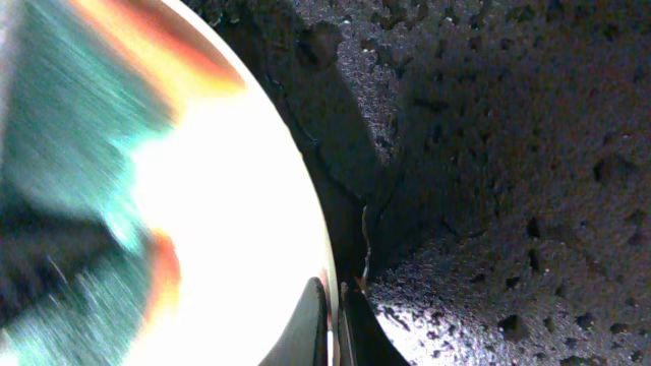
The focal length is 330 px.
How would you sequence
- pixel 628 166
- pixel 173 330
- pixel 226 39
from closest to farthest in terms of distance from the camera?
pixel 628 166, pixel 226 39, pixel 173 330

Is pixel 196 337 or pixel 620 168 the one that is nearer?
pixel 620 168

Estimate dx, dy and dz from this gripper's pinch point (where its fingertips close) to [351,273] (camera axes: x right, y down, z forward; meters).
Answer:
(0.009, -0.006, 0.008)

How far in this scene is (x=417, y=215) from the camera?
0.303ft

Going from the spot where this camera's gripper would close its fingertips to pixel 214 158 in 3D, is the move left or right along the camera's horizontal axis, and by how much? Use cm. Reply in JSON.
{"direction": "left", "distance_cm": 3.7}

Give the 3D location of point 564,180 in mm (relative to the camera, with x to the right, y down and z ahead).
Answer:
(60, 0, 81)

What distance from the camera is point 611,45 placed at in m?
0.073

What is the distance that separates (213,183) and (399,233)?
0.212 feet

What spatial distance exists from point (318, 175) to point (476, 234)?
47mm

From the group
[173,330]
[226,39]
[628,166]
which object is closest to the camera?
[628,166]

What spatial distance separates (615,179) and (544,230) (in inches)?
0.76

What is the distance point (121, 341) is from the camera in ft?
0.449

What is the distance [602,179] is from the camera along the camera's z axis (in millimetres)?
79

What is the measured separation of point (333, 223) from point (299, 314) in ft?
0.117

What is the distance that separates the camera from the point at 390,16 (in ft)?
0.274

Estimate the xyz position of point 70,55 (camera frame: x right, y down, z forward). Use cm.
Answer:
(-8.9, -4.5, 11.5)

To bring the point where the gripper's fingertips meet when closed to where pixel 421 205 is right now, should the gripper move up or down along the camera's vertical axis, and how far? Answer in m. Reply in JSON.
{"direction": "up", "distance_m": 0.028}

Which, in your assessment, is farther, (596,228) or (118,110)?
(118,110)

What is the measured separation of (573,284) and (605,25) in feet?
0.206

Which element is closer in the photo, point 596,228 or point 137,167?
point 596,228

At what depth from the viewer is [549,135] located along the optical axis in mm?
80

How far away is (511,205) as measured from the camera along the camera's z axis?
0.086m

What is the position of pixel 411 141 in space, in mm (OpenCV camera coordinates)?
(24, -11, 89)

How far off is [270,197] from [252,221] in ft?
0.036

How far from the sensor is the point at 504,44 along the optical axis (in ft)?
0.257

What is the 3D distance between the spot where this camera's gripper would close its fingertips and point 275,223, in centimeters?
3.0

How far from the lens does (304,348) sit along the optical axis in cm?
6.0
